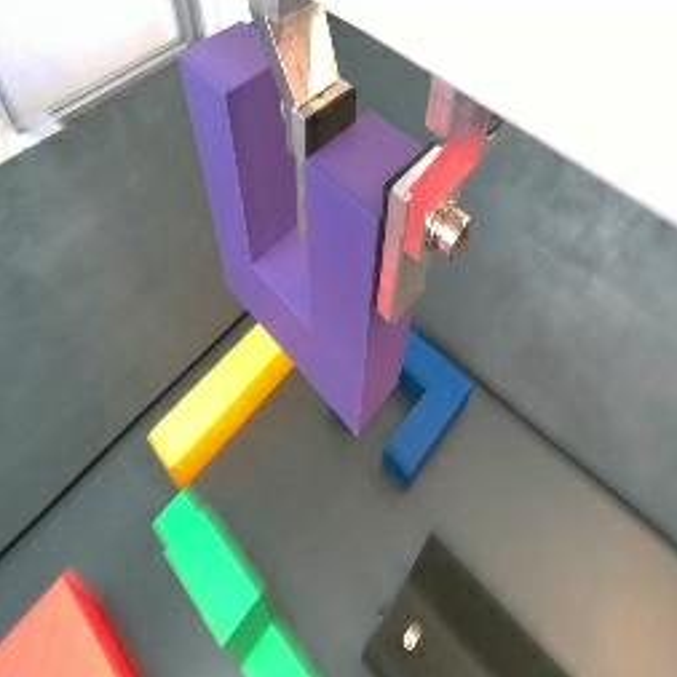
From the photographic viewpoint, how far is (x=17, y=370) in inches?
14.43

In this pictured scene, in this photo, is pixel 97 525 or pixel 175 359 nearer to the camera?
pixel 97 525

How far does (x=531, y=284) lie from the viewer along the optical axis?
1.364ft

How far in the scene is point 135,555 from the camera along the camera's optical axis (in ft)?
1.187

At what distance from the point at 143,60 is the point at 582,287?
0.910 m

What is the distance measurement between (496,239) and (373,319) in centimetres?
32.2

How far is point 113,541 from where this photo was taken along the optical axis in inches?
14.45

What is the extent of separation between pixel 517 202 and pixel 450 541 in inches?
10.33

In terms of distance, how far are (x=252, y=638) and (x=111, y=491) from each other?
0.198 meters

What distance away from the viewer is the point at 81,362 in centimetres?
39.1

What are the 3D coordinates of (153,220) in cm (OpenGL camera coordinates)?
(-19.0, 9.1, -42.7)

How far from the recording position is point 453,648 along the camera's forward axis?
32.3 cm

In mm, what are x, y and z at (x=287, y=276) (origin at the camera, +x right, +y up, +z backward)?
(-26, 23, -212)

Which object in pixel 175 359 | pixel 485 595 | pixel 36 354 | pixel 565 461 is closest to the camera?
pixel 485 595

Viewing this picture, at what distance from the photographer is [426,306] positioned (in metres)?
0.466

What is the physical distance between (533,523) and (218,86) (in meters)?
0.367

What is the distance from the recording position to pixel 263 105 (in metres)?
0.174

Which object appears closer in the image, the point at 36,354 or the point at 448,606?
the point at 448,606

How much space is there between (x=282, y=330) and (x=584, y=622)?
311 mm

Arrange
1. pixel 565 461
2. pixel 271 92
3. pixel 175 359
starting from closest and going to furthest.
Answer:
1. pixel 271 92
2. pixel 565 461
3. pixel 175 359

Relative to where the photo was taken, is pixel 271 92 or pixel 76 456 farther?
pixel 76 456

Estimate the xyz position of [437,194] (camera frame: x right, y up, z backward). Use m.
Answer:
(0.028, 0.030, -0.118)

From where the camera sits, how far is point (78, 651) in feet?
0.917
